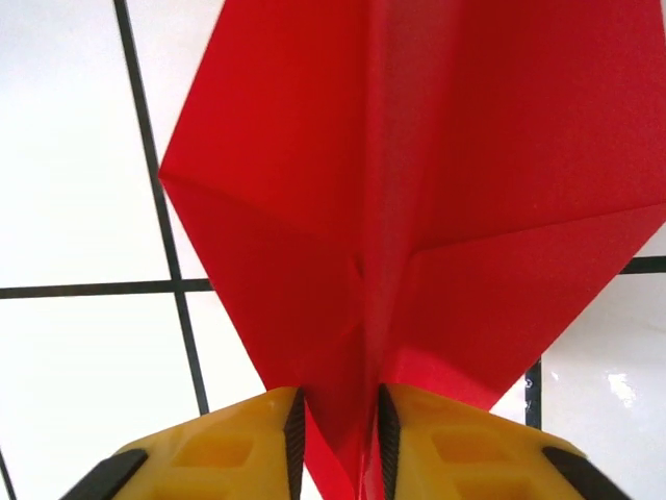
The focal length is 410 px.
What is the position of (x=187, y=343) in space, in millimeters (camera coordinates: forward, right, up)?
(130, -46, -28)

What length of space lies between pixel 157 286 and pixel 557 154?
0.114 m

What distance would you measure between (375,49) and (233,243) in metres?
0.052

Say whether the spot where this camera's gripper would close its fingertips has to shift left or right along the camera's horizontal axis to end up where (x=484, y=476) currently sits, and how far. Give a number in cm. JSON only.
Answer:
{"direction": "right", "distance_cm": 1.9}

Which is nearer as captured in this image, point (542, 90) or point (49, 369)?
point (542, 90)

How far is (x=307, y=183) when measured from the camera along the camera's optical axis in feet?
0.301

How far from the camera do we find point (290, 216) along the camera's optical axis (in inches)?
3.68

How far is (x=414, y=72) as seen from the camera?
83 millimetres

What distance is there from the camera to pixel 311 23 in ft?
0.271

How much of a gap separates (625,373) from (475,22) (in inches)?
3.54

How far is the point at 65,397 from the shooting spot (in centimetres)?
14.9

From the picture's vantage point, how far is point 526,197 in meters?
0.087

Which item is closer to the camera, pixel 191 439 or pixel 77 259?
pixel 191 439

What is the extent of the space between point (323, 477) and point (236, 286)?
0.054 meters

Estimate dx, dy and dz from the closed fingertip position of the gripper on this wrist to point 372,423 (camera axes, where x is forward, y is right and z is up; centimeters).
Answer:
(0.1, 0.7, -0.4)

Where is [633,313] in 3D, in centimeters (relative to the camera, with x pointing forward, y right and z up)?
(9.7, 7.2, -1.4)

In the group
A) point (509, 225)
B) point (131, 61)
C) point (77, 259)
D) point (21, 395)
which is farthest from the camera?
point (21, 395)

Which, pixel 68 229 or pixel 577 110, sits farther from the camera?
pixel 68 229

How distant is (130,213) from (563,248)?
0.117 meters

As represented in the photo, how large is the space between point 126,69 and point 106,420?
11.9 centimetres

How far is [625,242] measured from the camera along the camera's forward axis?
8.8cm

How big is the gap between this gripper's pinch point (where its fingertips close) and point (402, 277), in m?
0.032

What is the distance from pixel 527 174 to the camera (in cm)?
8.6

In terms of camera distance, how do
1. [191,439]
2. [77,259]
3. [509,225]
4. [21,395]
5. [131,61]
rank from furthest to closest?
1. [21,395]
2. [77,259]
3. [131,61]
4. [509,225]
5. [191,439]

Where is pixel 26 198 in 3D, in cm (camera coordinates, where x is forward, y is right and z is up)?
(13.1, -9.9, 1.8)

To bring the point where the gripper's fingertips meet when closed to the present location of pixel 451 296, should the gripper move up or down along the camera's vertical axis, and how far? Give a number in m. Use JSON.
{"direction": "up", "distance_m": 0.025}

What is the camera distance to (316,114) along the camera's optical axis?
8.8 centimetres
